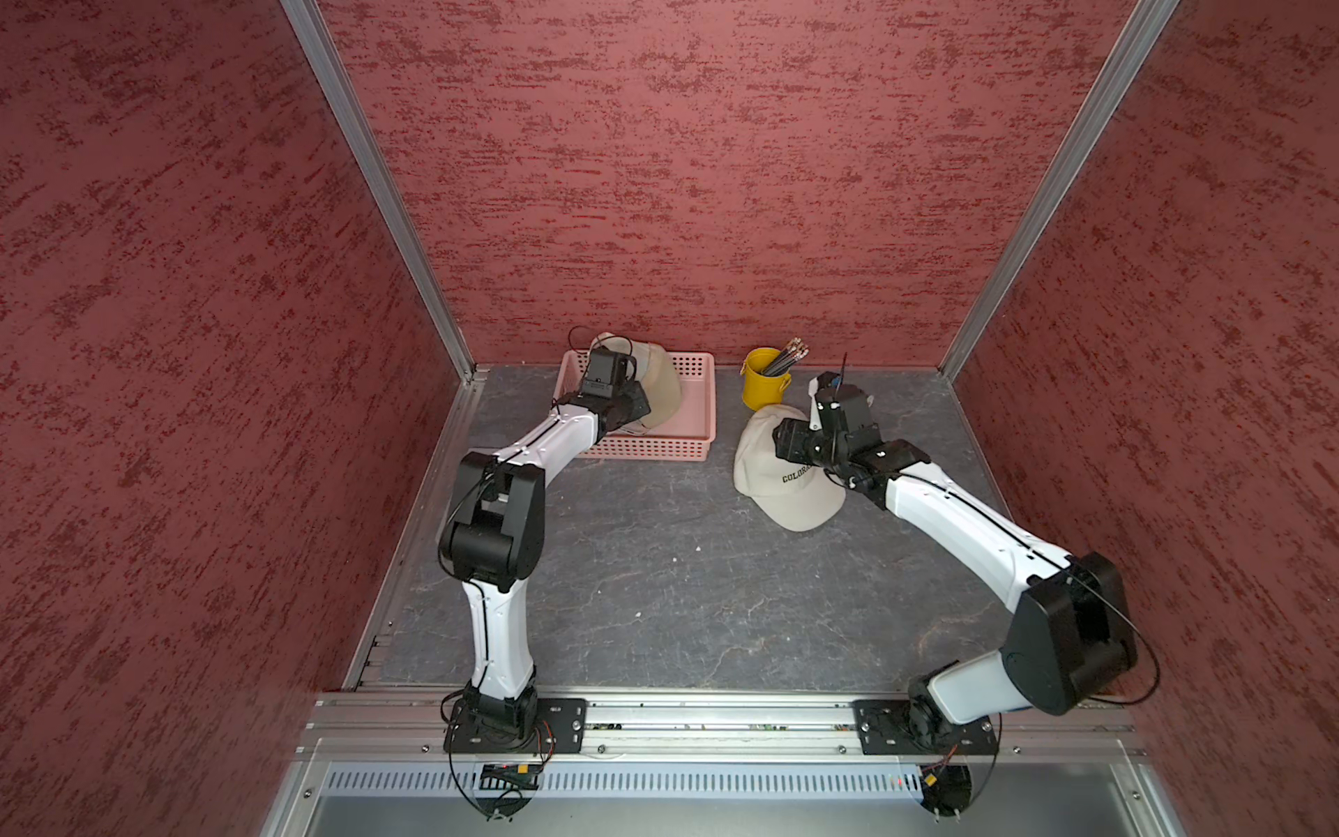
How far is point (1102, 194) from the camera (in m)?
0.825
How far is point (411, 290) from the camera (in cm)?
104.0
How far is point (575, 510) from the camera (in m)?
0.993
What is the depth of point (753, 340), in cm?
120.9
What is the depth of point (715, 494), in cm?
101.2
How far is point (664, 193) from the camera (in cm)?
92.5
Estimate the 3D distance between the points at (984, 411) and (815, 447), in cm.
63.2
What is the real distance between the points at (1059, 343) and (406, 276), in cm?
125.4
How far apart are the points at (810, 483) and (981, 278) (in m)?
0.576
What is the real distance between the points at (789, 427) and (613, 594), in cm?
42.4
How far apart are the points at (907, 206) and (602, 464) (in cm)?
77.8
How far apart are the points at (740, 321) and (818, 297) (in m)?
0.179
